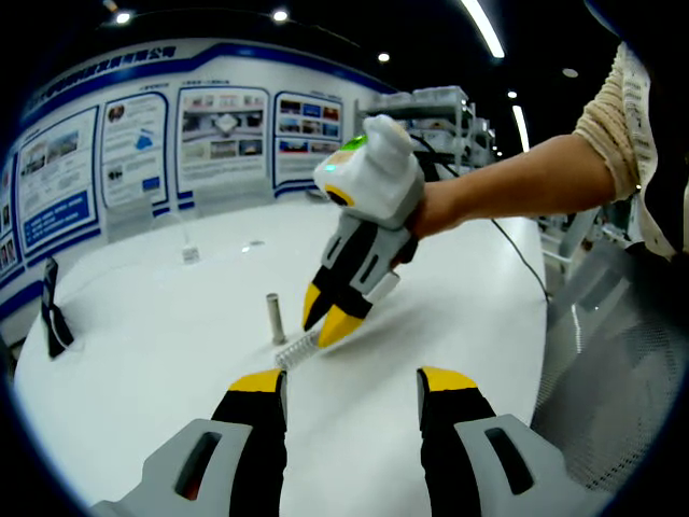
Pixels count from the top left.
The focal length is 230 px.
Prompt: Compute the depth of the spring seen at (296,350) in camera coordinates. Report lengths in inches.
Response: 8.2

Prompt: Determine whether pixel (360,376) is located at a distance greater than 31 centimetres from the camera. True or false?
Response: false

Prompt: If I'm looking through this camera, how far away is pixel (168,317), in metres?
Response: 0.242

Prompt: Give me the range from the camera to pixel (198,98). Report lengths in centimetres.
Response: 129.2

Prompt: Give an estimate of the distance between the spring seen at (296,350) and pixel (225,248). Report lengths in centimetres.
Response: 40.3

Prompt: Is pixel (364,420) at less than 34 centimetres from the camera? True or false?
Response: true

